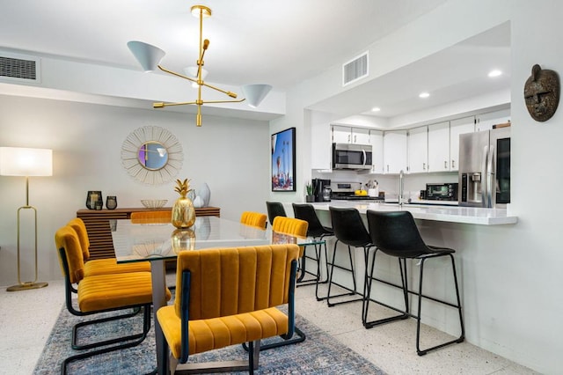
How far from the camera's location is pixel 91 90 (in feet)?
12.5

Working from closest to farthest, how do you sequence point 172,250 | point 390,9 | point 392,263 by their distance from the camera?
point 172,250, point 390,9, point 392,263

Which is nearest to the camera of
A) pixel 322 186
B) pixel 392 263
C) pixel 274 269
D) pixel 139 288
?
pixel 274 269

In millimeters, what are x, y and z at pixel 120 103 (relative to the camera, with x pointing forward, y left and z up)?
(4293, 2065, 1075)

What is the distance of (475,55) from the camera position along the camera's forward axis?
269 centimetres

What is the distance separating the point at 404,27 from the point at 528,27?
39.9 inches

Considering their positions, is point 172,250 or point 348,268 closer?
point 172,250

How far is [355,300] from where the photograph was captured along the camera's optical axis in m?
3.30

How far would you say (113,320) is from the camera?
9.15 feet

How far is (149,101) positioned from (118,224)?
1789mm

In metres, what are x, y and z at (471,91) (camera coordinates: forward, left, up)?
(4.34, -2.45, 1.25)

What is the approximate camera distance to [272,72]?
4.04m

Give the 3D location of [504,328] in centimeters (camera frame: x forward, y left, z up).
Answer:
(222, -148, -93)

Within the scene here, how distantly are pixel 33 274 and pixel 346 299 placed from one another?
3.69m

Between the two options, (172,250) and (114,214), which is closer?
(172,250)

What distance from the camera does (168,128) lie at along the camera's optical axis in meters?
4.73

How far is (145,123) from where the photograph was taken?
15.1 ft

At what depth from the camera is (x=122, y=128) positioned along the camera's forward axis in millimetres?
4477

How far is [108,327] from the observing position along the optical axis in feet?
8.74

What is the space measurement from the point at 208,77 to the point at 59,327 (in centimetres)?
306

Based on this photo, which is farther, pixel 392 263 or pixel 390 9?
pixel 392 263

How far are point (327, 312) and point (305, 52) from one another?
255 cm

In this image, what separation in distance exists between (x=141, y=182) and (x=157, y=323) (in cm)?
320
